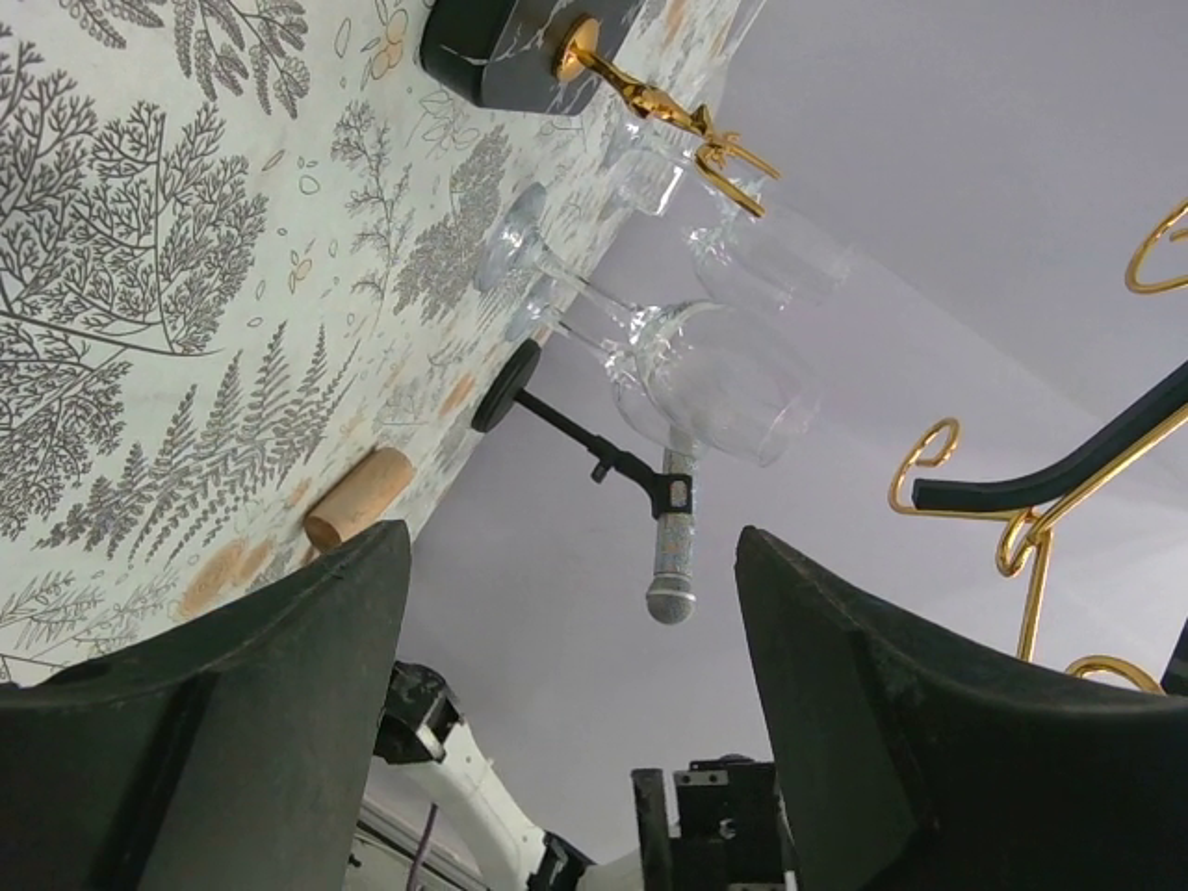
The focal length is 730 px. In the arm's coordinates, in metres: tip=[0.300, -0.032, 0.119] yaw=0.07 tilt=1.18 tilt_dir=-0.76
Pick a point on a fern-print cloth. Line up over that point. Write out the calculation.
Fern-print cloth: pixel (249, 203)
Where the gripper would land: (131, 269)
Error right in the image ≈ 0.024 m
Error up in the image ≈ -0.024 m (measured in the arm's xy plane; from this camera angle, the point appears above the landing spot)
Image right, in the arm's axes = (cos(yaw), sin(yaw)) = (cos(0.07), sin(0.07)) = (0.998, 0.070)
Image up, in the arm's axes = (-sin(yaw), cos(yaw)) = (-0.070, 0.998)
Move = error right × image right + error up × image up = 0.024 × (0.998, 0.070) + (-0.024) × (-0.070, 0.998) = (0.026, -0.022) m
New position = tip + move = (0.300, -0.032) + (0.026, -0.022) = (0.326, -0.054) m
Distance to move = √(0.026² + (-0.022)²) = 0.034 m
Lined up already (within 0.02 m)? 0.034 ≥ 0.02, so no
